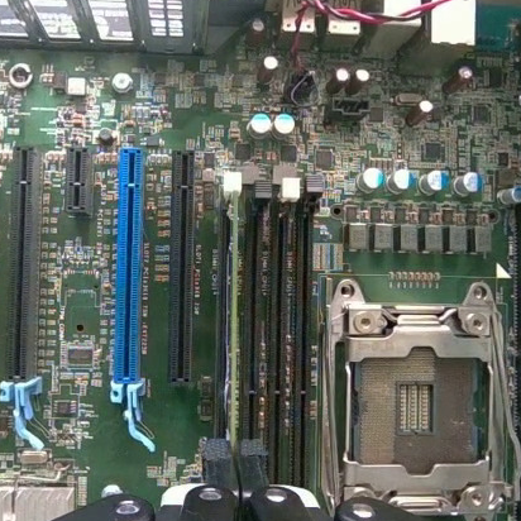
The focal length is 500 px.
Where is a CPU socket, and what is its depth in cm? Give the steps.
Pixel: (415, 391)
Edges: (323, 406), (509, 408)
Size in pixels = √((509 − 323)² + (408 − 406)²) = 186 px
True size ≈ 7.7 cm
Distance from the camera = focal length × true size / size in pixels = 500 × 7.7 / 186 = 20.7 cm
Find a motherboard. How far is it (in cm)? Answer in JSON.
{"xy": [130, 258], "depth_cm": 19.3}
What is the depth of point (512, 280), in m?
0.21
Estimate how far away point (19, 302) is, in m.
0.20
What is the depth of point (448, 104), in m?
0.21
